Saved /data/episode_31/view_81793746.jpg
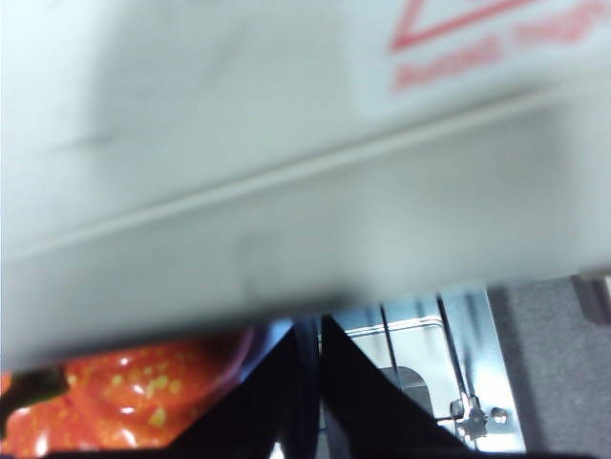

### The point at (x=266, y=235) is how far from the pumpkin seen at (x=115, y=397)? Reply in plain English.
I'd say 5.7 centimetres.

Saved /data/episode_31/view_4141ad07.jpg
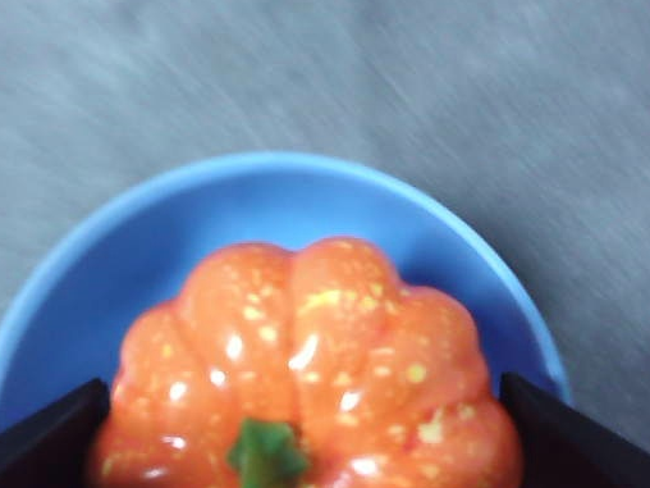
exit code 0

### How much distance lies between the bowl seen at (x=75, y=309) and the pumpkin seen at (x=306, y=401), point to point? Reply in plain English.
It comes to 8.4 centimetres.

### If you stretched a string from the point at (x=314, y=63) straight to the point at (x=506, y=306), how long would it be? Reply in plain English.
My estimate is 11.8 centimetres.

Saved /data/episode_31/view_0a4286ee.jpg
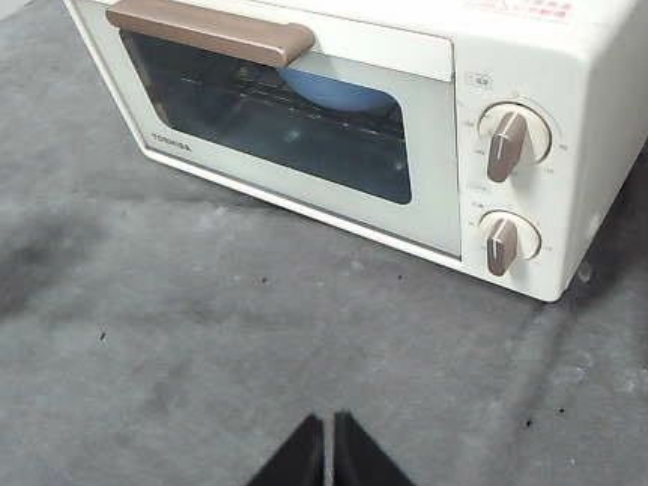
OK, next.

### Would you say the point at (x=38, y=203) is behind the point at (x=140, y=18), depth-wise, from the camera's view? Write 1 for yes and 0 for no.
1

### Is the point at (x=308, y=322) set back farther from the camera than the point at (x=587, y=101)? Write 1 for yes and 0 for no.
1

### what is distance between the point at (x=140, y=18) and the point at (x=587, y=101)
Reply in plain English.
Around 26.5 centimetres, point to point.

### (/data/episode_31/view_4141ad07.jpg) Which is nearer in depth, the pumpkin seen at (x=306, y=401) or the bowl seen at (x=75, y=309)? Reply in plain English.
Looks like the pumpkin.

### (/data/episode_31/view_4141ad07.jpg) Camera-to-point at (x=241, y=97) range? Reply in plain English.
Roughly 20.7 centimetres from the viewpoint.

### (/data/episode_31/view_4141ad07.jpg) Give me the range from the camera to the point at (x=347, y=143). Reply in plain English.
I'd say 20.0 centimetres.

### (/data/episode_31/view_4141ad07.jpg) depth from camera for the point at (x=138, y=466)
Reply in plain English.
9.1 centimetres, roughly.

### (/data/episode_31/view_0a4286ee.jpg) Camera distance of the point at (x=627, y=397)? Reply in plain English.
Looks like 39.2 centimetres.

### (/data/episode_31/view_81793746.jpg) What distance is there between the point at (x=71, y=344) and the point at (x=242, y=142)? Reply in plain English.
approx 7.9 centimetres

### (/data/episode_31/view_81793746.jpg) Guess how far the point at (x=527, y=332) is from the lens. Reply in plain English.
That's 20.5 centimetres.

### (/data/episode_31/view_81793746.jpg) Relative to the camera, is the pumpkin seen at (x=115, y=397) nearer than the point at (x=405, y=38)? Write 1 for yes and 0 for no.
1

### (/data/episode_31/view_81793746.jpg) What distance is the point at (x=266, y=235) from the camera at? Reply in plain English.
Close to 12.5 centimetres.

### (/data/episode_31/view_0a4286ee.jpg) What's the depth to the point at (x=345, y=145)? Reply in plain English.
Maybe 43.0 centimetres.

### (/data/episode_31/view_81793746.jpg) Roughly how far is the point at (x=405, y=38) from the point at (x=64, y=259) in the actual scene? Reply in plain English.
Somewhere around 13.2 centimetres.

